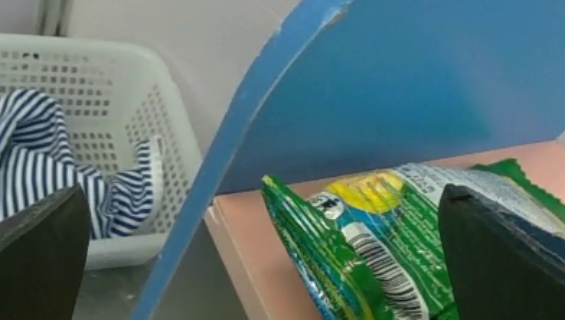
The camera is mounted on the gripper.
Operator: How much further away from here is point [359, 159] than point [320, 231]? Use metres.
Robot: approximately 0.071 m
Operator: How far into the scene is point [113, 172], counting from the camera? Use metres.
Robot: approximately 0.708 m
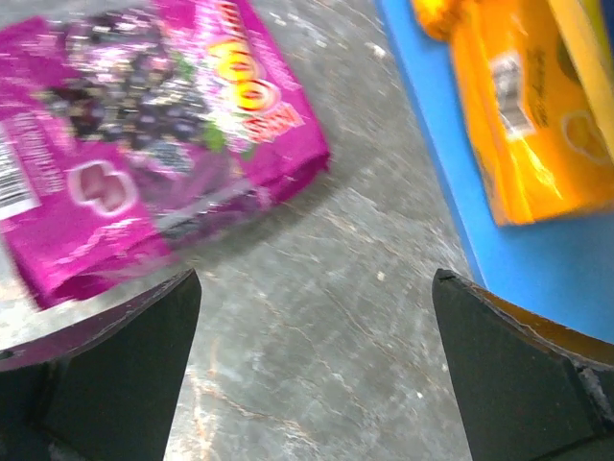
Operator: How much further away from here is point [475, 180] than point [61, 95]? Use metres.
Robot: approximately 0.070 m
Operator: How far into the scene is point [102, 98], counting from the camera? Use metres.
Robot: approximately 0.211 m
